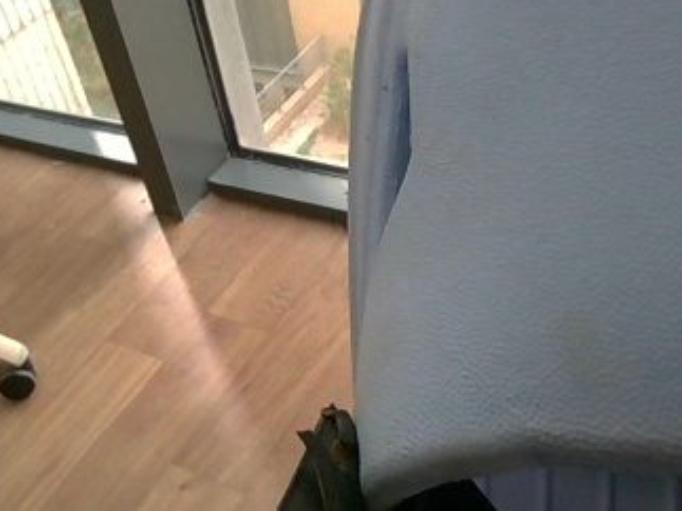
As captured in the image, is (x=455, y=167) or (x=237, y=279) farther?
(x=237, y=279)

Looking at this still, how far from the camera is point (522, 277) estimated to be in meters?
0.08

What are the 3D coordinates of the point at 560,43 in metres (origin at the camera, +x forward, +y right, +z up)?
(0.087, 0.022, 0.022)

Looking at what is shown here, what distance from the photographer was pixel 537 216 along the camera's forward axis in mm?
78

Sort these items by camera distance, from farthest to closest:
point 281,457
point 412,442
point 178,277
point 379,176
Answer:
point 178,277 → point 281,457 → point 379,176 → point 412,442

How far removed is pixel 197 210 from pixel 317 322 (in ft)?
1.09

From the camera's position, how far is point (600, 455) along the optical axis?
69 millimetres

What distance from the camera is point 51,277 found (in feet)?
3.97

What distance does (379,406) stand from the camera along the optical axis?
8.1 cm

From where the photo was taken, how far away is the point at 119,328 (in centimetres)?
110.2

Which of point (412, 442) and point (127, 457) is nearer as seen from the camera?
point (412, 442)

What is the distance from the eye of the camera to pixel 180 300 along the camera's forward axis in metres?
1.12

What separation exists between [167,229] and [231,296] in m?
0.20

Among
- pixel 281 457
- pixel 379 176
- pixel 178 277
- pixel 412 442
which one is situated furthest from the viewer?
pixel 178 277

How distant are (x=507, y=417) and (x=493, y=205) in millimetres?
21

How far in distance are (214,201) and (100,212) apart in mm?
188

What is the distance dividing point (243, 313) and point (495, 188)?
1.02 m

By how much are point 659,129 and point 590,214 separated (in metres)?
0.01

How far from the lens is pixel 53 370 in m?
1.06

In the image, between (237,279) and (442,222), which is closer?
(442,222)

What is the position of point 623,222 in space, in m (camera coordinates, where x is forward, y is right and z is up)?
(0.074, 0.024, 0.003)

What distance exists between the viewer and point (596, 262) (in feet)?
0.24

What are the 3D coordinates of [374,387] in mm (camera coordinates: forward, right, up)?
(83, 3, -13)
